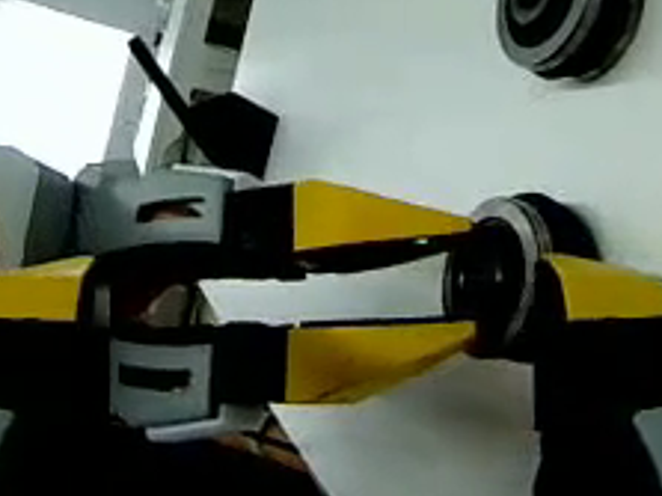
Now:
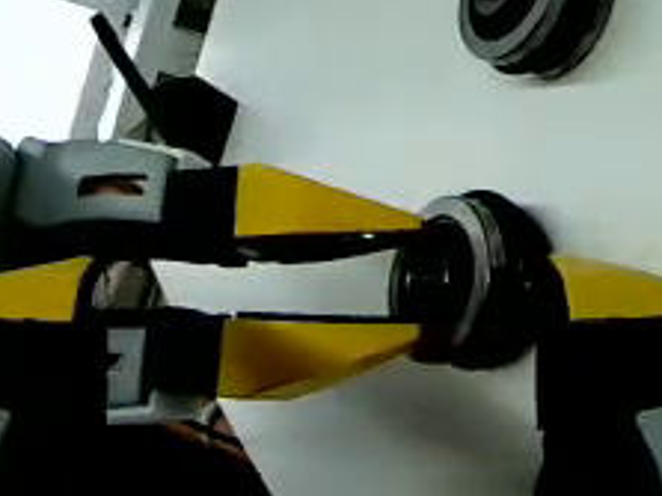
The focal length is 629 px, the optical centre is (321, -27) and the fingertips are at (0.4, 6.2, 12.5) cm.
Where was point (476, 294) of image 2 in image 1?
[527, 291]
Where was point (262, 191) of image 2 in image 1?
[318, 205]
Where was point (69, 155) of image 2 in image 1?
[125, 184]
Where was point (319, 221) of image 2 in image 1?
[373, 230]
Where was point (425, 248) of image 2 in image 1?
[477, 249]
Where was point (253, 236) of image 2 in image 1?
[311, 249]
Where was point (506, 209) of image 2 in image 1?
[552, 208]
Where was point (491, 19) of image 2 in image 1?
[529, 27]
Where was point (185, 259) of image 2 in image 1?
[245, 276]
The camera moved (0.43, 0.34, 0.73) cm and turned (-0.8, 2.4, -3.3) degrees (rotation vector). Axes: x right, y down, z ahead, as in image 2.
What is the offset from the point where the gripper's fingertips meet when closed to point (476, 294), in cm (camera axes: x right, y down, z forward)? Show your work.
Match in image 1: (527, 291)
Lens distortion: too large to triangulate
Estimated depth ≈ 11.6 cm
Right of the camera ≈ 3.2 cm
Down from the camera ≈ 6.7 cm
From the fingertips = (right, down, depth) - fingertips = (3.2, 6.7, 11.6) - (0.4, 6.2, 12.5) = (2.8, 0.5, -0.9) cm
Is that point where the fingertips would close? maybe
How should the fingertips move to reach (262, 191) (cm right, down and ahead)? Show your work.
Match in image 1: (318, 205)
Lens distortion: too large to triangulate
Estimated depth ≈ 15.0 cm
Right of the camera ≈ -1.5 cm
Down from the camera ≈ 5.5 cm
From the fingertips = (right, down, depth) - fingertips = (-1.5, 5.5, 15.0) - (0.4, 6.2, 12.5) = (-1.9, -0.7, 2.5) cm
Is that point where the fingertips would close? no
